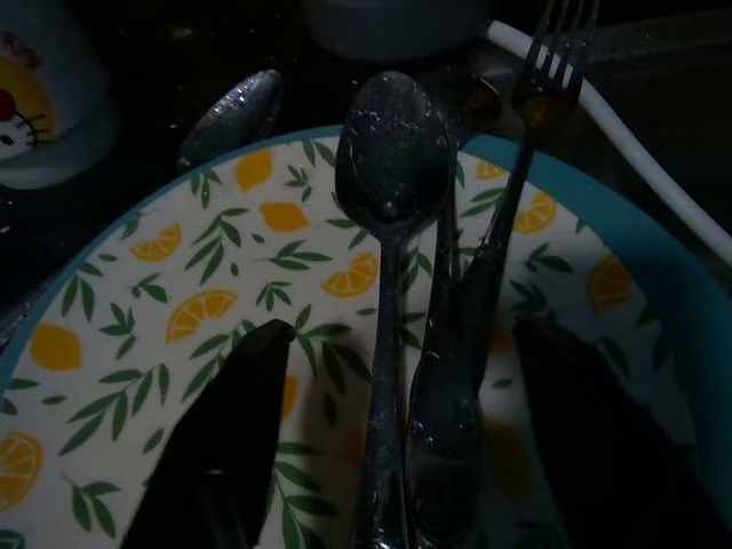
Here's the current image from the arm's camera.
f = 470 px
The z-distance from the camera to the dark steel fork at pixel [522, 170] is 15.9 centimeters.
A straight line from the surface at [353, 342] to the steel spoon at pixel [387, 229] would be 4.0 centimeters long.
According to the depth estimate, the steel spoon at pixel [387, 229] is 15.4 centimeters from the camera.
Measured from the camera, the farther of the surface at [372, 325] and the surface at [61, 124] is the surface at [61, 124].
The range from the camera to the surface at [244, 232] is 16.8 centimeters.
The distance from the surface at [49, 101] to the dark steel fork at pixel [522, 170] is 19.9 centimeters.
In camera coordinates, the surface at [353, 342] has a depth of 13.8 centimeters.
